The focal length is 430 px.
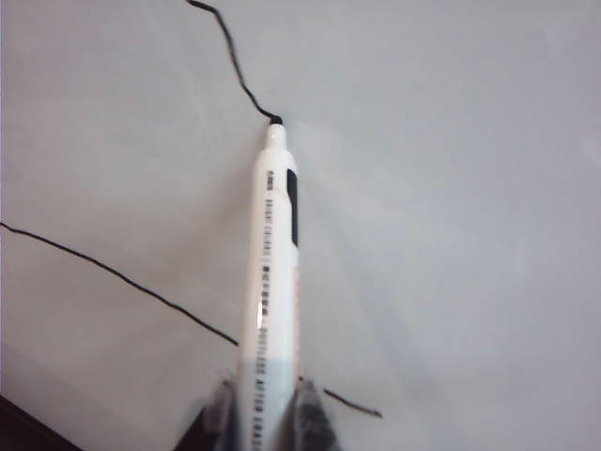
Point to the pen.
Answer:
(270,282)

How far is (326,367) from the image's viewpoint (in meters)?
0.193

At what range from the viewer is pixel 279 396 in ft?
0.278

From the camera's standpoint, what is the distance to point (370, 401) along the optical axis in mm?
190

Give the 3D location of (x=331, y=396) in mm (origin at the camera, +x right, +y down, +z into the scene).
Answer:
(12, 80, 198)

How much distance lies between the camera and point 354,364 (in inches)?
7.38

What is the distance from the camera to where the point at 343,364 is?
18.9 cm

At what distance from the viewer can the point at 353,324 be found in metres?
0.185

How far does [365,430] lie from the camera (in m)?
0.196

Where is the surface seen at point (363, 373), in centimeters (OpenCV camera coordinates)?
(2.5, 6.5, 18.7)

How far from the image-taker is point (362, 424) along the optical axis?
19.6 centimetres
